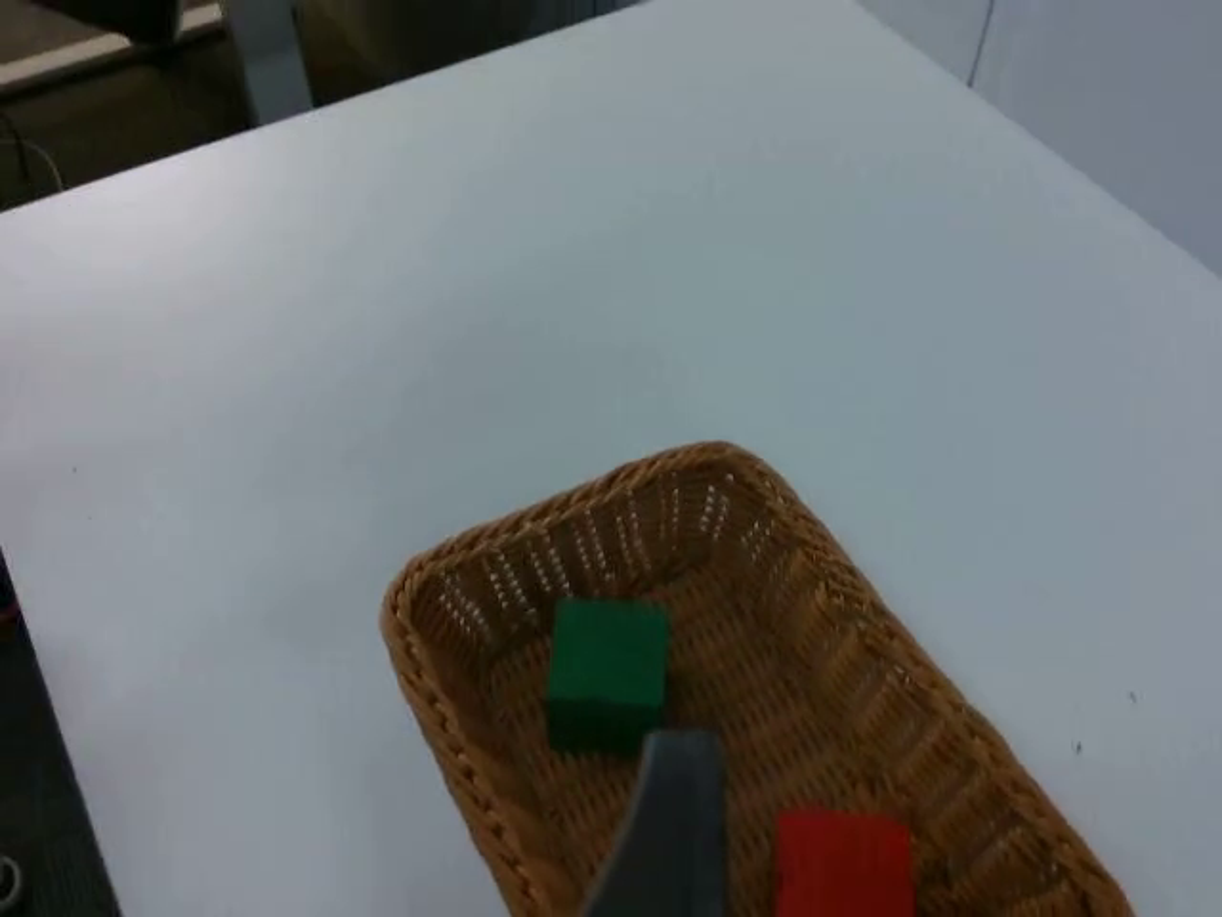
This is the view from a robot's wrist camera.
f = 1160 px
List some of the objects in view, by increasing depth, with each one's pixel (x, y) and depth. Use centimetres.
1. red block: [831, 864], 43.1 cm
2. green block: [606, 684], 47.8 cm
3. brown wicker basket: [814, 694], 52.9 cm

